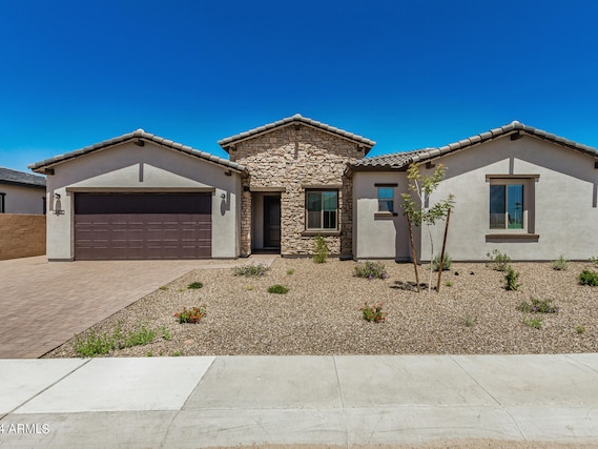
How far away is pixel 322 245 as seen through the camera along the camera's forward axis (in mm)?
12397

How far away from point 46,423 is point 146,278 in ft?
22.6

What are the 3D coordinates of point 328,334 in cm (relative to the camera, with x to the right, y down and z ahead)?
(50, 183, 490)

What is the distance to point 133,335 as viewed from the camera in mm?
4792

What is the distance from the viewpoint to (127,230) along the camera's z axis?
12.7 m

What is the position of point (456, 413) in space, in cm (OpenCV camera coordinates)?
(157, 188, 289)

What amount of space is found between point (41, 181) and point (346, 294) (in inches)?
881

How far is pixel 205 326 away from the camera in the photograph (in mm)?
5403

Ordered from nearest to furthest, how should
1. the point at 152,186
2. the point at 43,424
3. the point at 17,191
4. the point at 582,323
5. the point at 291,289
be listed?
the point at 43,424 < the point at 582,323 < the point at 291,289 < the point at 152,186 < the point at 17,191

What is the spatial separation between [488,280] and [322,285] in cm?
482

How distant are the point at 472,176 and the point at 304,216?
6851mm

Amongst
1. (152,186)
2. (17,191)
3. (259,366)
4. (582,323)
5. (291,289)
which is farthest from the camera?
(17,191)

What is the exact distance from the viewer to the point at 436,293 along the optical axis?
719cm

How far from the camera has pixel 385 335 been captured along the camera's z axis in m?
4.81

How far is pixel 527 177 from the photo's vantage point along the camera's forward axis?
10545mm

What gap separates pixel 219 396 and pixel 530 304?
20.9 feet

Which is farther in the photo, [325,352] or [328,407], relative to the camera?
[325,352]

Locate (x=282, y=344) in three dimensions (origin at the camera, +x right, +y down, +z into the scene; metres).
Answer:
(-0.25, 1.86, 4.63)

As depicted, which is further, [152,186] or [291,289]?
[152,186]

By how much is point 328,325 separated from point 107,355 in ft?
11.2

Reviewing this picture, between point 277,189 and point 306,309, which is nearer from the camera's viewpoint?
point 306,309

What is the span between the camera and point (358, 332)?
495 centimetres

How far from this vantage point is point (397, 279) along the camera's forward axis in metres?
8.75
